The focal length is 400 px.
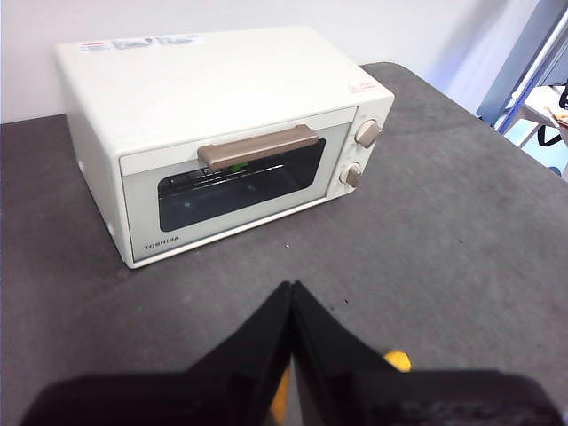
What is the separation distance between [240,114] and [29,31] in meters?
0.399

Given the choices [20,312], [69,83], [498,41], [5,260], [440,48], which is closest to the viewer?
[69,83]

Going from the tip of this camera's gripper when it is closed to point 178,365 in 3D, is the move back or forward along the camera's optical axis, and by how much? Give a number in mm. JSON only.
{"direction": "forward", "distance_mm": 316}

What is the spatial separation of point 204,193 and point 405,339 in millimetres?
311

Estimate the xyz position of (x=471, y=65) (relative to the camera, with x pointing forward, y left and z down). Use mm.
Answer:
(1399, -625, -513)

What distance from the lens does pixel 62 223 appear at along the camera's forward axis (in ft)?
1.766

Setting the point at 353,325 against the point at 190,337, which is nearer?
the point at 190,337

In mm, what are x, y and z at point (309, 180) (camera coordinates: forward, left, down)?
(567, -26, -46)

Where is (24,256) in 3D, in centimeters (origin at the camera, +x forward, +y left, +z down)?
(49.4, 32.5, 5.2)

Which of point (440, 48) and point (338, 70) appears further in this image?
point (440, 48)

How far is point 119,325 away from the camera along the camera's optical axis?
45.7 cm

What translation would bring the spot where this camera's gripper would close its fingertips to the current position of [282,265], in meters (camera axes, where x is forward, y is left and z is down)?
(0.434, 0.012, 0.043)

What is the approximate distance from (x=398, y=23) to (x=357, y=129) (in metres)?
0.663

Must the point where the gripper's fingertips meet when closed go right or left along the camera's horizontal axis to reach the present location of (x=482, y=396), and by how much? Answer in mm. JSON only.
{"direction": "right", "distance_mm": 24}

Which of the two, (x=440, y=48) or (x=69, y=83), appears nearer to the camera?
(x=69, y=83)

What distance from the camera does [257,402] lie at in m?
0.075

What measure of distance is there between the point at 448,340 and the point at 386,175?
325 millimetres

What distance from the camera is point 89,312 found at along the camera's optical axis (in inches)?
18.14

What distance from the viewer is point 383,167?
2.499 ft

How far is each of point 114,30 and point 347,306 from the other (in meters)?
0.567

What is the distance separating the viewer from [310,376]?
0.091 metres

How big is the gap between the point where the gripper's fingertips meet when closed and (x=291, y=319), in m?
0.014

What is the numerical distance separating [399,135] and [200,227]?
1.722ft

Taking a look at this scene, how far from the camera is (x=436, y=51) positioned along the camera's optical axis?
1225 mm

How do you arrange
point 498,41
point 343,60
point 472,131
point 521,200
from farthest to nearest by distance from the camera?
point 498,41 > point 472,131 > point 521,200 > point 343,60

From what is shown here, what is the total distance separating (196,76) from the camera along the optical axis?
461 mm

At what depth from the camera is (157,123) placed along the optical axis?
38.8 centimetres
